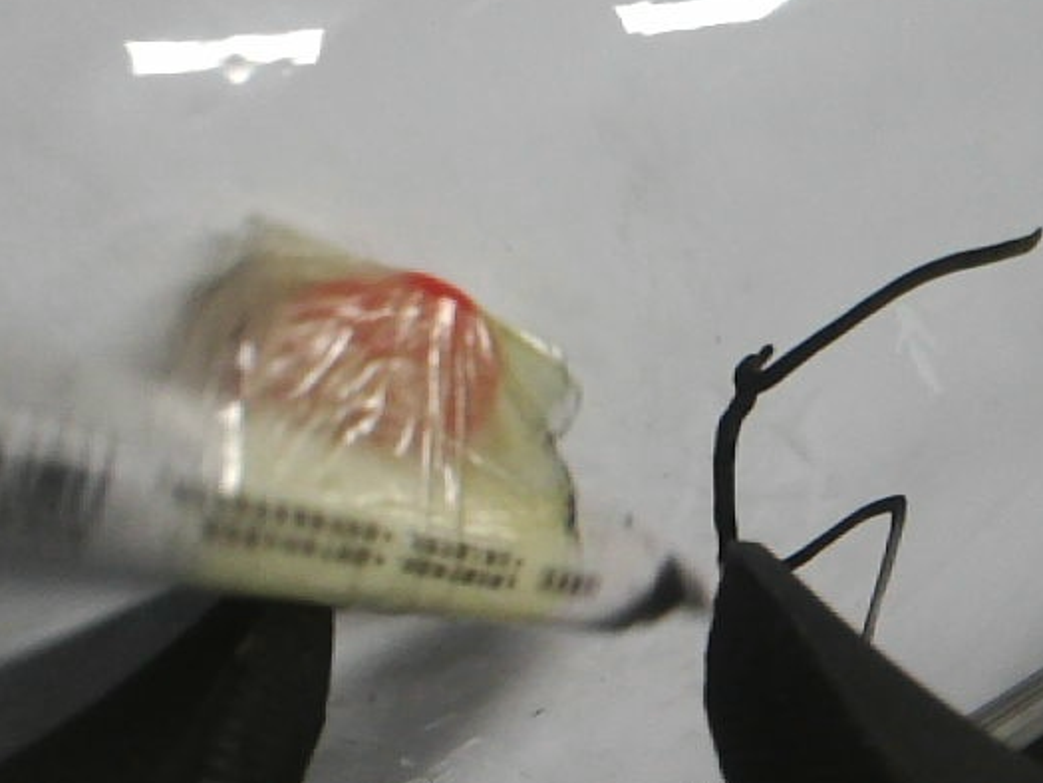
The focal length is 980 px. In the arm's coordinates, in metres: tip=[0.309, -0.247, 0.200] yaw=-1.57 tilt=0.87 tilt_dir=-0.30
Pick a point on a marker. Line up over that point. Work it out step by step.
Marker: pixel (384, 509)
Spot straight below the gripper: (518, 606)
Error right in the picture ≈ -0.023 m
Error up in the picture ≈ 0.004 m
Picture right, in the arm's axes = (cos(yaw), sin(yaw)) = (cos(-1.57), sin(-1.57)) = (0.001, -1.000)
Picture up, in the arm's axes = (-sin(yaw), cos(yaw)) = (1.000, 0.001)
Move = error right × picture right + error up × picture up = -0.023 × (0.001, -1.000) + 0.004 × (1.000, 0.001) = (0.004, 0.023) m
New position = tip + move = (0.309, -0.247) + (0.004, 0.023) = (0.313, -0.224) m
Length of the move = √(0.004² + 0.023²) = 0.023 m
Already lined up (within 0.02 m)? 0.023 ≥ 0.02, so no
